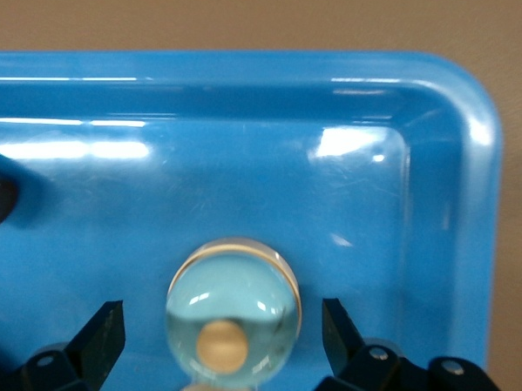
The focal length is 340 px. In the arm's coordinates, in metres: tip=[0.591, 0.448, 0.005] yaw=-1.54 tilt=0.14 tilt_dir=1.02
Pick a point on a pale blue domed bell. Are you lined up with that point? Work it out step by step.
Pale blue domed bell: pixel (233, 313)
Where the gripper would land: (222, 306)
Offset right in the picture ≈ 0.010 m
Offset up in the picture ≈ 0.011 m (measured in the arm's xy plane; from this camera angle, the point appears below the landing spot)
Picture right, in the arm's axes = (cos(yaw), sin(yaw)) = (cos(-1.54), sin(-1.54)) = (0.031, -1.000)
Picture up, in the arm's axes = (-sin(yaw), cos(yaw)) = (1.000, 0.031)
Move = offset right × picture right + offset up × picture up = 0.010 × (0.031, -1.000) + 0.011 × (1.000, 0.031) = (0.011, -0.010) m
Goal = tip + move = (0.591, 0.448) + (0.011, -0.010) = (0.602, 0.438) m
Distance to move = √(0.011² + (-0.010)²) = 0.015 m
Lined up (within 0.02 m)? 0.015 < 0.02, so yes
